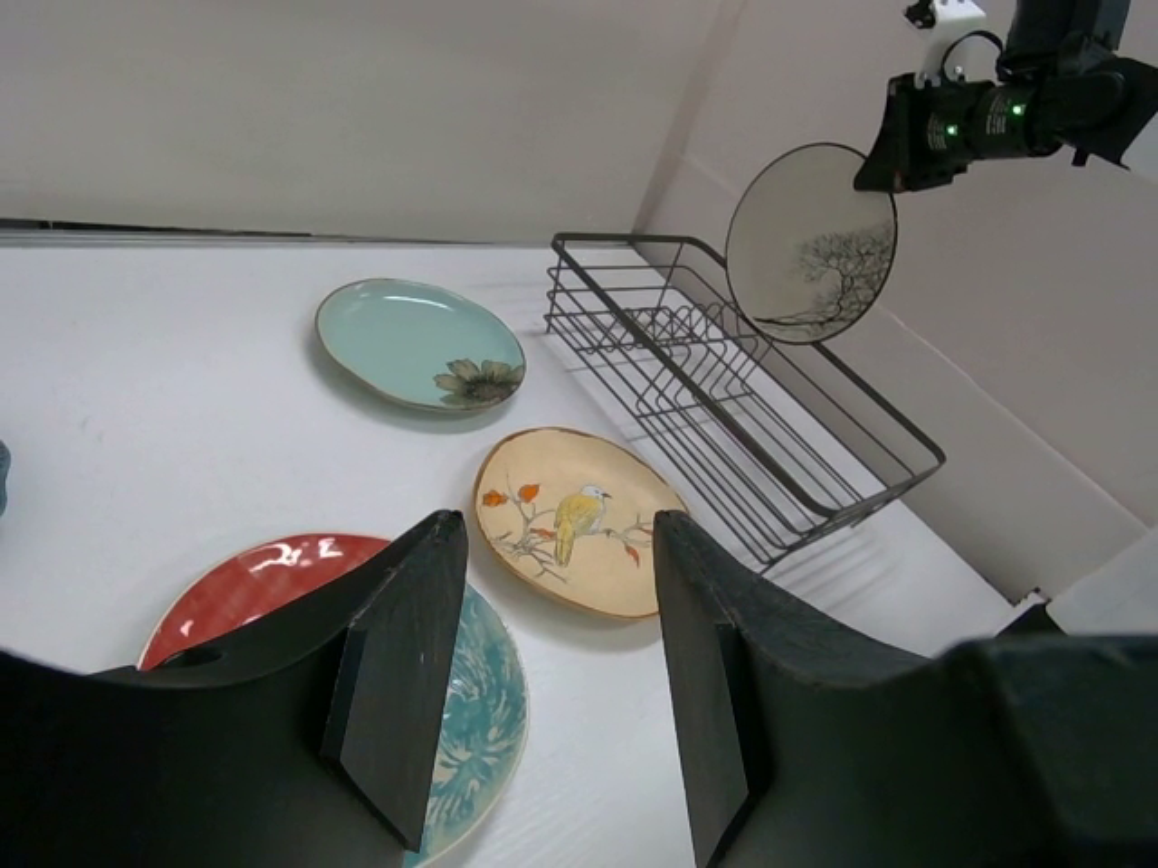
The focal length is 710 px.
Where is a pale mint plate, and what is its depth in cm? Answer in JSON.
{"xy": [431, 351], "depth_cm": 68.0}
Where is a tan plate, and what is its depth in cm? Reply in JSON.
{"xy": [569, 505], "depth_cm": 59.7}
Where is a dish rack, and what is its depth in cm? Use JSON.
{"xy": [793, 451], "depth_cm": 82.7}
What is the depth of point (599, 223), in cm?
105.8
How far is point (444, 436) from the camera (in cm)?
61.0
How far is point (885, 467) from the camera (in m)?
0.90
